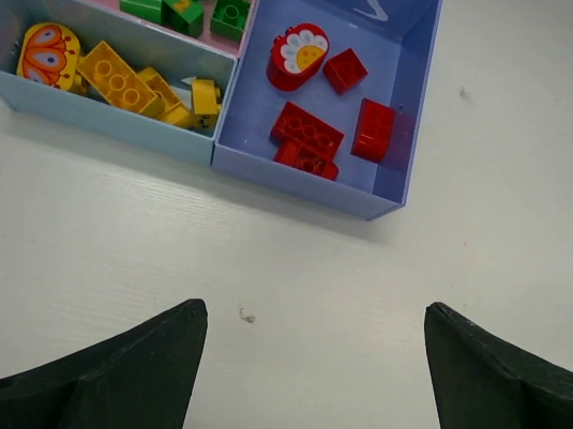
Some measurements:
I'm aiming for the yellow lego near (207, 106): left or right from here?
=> Left.
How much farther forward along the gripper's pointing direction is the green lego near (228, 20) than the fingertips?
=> 33.2 cm.
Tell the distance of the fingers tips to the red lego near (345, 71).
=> 34.0 cm.
